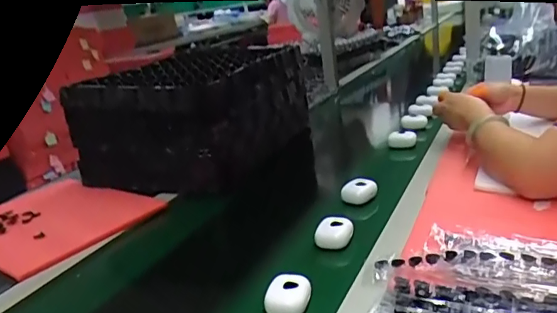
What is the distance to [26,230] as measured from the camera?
831 mm

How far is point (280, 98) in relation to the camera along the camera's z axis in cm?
106.4

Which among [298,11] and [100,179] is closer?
[100,179]

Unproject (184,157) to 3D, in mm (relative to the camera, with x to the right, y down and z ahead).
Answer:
(-164, 2, 874)

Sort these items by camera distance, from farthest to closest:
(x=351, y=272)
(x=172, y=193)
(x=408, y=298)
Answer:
(x=172, y=193)
(x=351, y=272)
(x=408, y=298)

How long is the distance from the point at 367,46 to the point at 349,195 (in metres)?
1.083

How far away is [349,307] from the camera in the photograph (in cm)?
55.7

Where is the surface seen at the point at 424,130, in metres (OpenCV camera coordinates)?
(0.306, -0.055, 1.055)

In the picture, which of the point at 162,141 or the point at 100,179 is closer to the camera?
the point at 162,141

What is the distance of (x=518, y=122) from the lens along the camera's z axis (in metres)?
0.953

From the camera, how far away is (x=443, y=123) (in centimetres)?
88.1

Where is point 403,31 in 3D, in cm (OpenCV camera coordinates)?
(51.8, -51.6, 207.1)

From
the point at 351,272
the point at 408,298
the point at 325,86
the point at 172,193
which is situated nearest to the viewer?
the point at 408,298

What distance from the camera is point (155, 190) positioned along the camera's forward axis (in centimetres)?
92.7

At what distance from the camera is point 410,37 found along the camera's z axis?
2.071 meters

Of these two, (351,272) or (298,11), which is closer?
(351,272)

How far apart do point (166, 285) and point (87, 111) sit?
0.351 m

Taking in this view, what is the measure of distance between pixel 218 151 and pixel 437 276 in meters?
0.442

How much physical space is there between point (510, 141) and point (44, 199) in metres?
0.811

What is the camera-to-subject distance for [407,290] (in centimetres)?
48.1

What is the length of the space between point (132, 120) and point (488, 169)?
1.960 feet

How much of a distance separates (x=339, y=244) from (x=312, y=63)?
1149 millimetres

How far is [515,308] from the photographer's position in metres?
0.433
